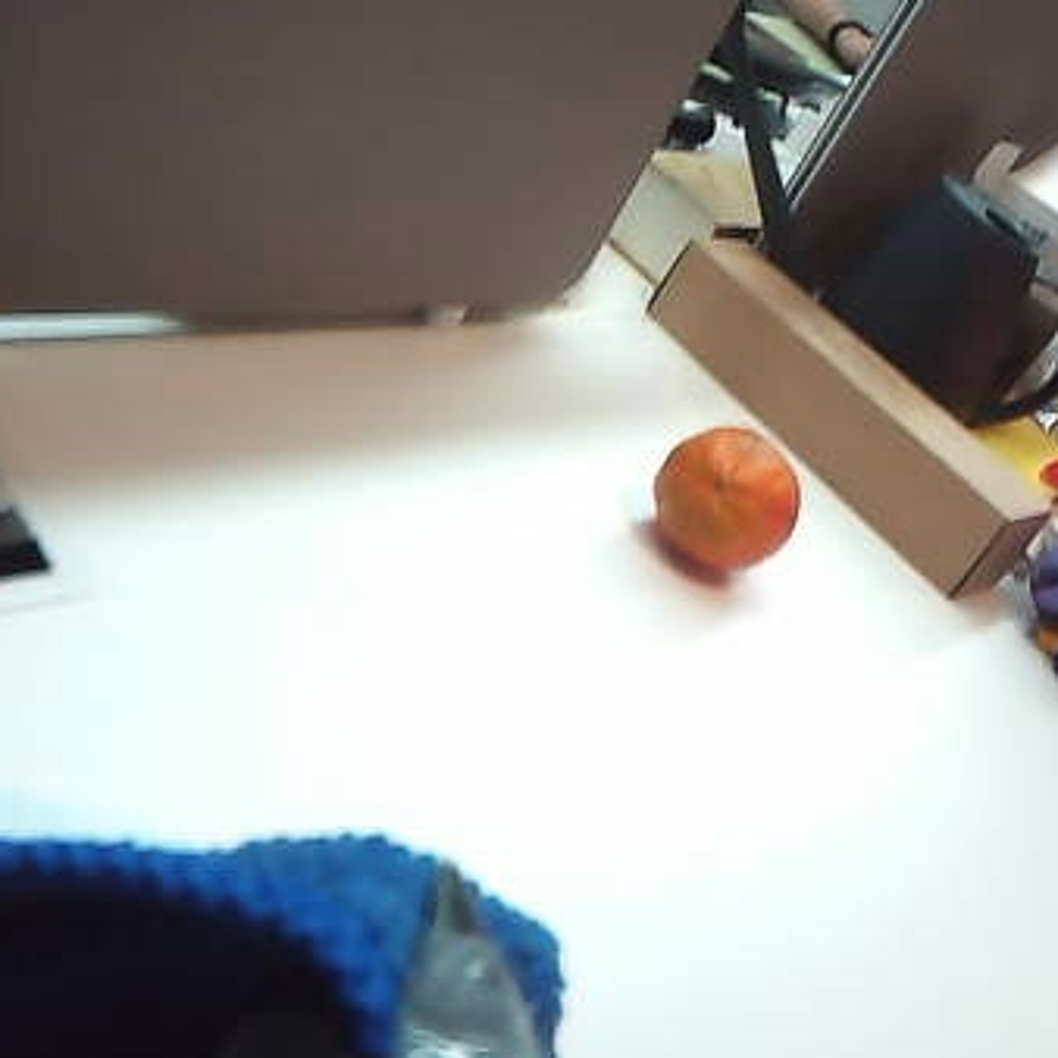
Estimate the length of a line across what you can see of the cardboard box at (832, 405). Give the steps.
Actual size ≈ 30.3 cm
Edge pixels: (674, 272), (1016, 560)
Size in the image = √((1016 - 674)² + (560 - 272)²) = 447 px
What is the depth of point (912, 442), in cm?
88.2
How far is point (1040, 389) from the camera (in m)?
1.044
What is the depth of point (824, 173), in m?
1.002
